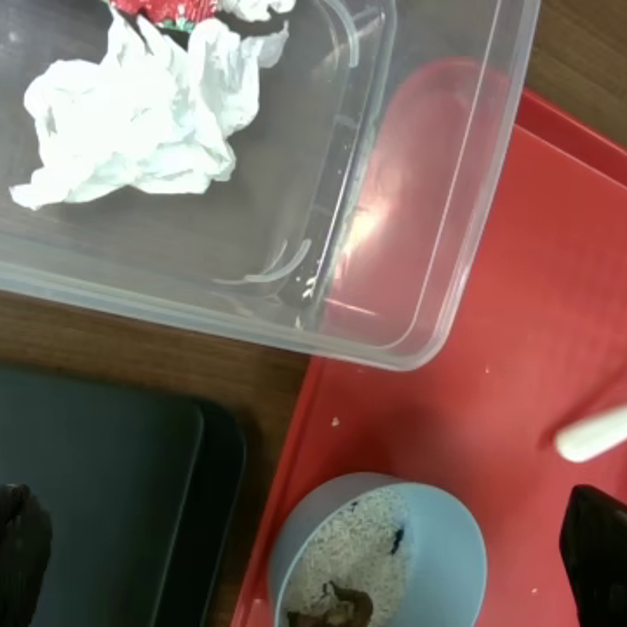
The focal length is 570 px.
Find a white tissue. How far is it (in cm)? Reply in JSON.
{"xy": [136, 114], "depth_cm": 21.4}
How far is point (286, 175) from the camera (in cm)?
28.0
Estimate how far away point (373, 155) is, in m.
0.290
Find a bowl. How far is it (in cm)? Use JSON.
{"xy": [446, 572], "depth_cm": 31.7}
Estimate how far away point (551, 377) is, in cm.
36.5
